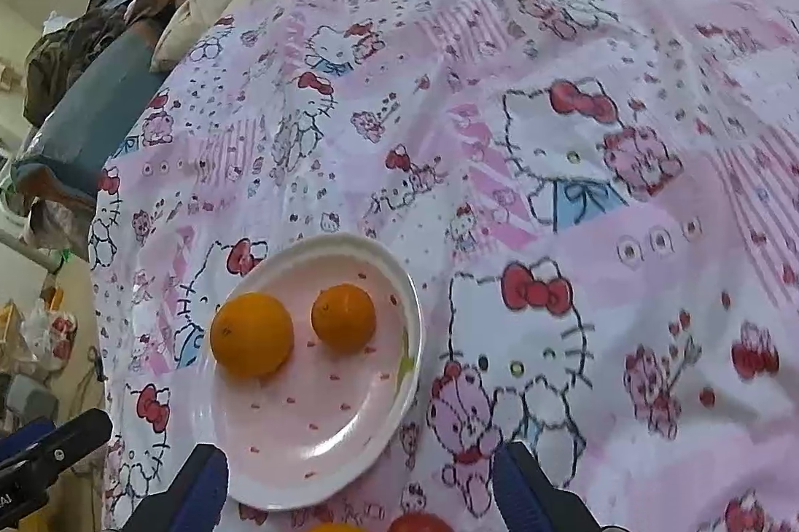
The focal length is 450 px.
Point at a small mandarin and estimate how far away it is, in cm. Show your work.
Position in the image: (344, 316)
Opposite edges: (343, 283), (343, 354)
Size in the image = 354 - 283 = 71 px
Actual size ≈ 4.7 cm
Depth = focal length * actual size / size in the image = 450 * 4.7 / 71 = 29.8 cm
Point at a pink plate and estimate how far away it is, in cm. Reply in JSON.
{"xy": [303, 433], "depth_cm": 30.1}
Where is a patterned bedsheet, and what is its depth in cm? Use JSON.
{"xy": [706, 200], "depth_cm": 19.0}
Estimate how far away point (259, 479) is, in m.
0.287
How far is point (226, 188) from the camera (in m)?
0.460
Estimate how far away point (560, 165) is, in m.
0.264
